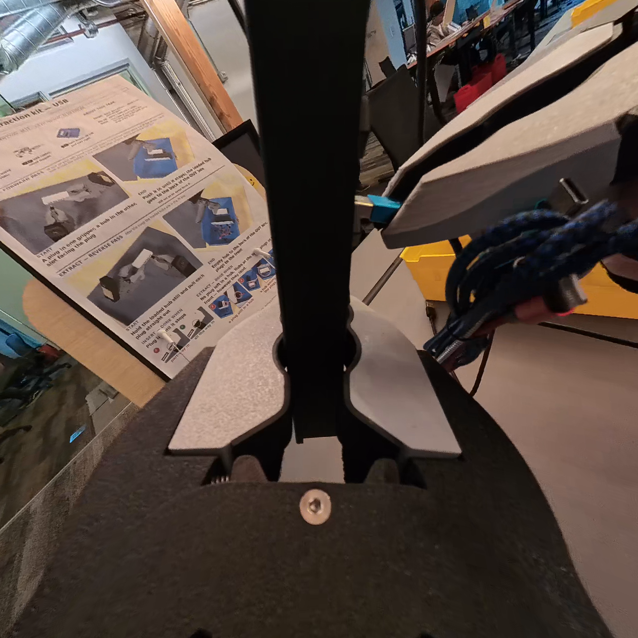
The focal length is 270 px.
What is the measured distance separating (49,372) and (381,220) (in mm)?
6146

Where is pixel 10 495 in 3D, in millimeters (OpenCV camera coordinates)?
(-2610, 1493, 2267)

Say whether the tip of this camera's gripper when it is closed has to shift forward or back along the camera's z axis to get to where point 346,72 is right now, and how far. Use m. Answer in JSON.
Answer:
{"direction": "back", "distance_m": 0.095}

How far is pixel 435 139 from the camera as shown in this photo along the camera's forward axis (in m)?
0.100

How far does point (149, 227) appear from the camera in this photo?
0.350 metres

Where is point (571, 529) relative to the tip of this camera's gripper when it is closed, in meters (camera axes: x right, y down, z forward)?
(0.201, 0.176, 0.068)

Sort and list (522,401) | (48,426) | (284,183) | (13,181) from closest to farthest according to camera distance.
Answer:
(284,183), (522,401), (13,181), (48,426)

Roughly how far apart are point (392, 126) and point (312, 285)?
1.480 m

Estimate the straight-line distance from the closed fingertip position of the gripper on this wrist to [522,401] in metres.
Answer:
0.286

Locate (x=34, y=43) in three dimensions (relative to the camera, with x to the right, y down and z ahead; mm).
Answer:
(-2377, -2299, 2233)

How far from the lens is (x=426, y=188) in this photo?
0.081 m

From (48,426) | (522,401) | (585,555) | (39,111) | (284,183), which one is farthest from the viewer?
(48,426)

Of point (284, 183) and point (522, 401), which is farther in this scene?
point (522, 401)

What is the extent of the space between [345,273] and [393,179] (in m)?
0.053

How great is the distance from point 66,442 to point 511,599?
3.553 meters

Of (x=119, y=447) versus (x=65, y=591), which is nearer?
(x=65, y=591)

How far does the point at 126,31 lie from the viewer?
9.984 ft

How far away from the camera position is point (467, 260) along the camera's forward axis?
8.1 centimetres

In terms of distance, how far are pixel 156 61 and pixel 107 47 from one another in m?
0.795

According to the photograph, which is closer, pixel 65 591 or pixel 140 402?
pixel 65 591

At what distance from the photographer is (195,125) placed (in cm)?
402.1

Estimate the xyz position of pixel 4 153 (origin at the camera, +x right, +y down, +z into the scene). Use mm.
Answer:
(-390, -206, 332)

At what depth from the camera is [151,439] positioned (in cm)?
6.4

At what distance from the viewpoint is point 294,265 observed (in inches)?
2.85

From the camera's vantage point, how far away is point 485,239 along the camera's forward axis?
0.075 meters

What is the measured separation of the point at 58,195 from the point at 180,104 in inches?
193.81

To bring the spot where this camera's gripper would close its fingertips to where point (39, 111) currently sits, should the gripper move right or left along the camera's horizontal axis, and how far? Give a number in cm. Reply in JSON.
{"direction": "left", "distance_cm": 38.4}
